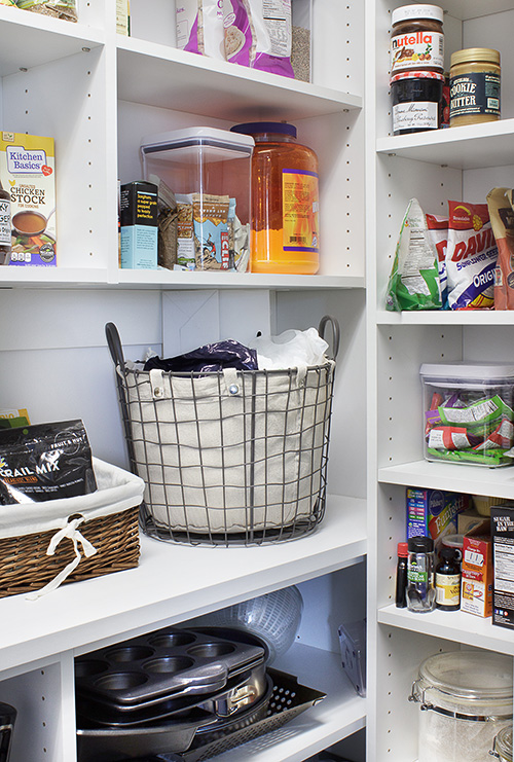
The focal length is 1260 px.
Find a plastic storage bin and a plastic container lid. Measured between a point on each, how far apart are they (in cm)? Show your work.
Plastic storage bin: pixel (203, 194), depth ≈ 194.0 cm
Plastic container lid: pixel (197, 140), depth ≈ 192.5 cm
Offset in the image plane ≈ 8.2 cm
Depth offset = 194.0 - 192.5 = 1.5 cm
Straight-line distance = √(offset in the image plane² + depth offset²) = √(8.2² + 1.5²) = 8.3 cm
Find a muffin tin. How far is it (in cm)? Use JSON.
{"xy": [170, 677], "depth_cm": 172.1}
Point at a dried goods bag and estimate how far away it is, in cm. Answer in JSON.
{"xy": [414, 265], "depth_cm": 198.2}
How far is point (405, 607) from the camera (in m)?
2.002
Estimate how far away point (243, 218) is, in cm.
205.3
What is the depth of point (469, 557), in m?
1.942
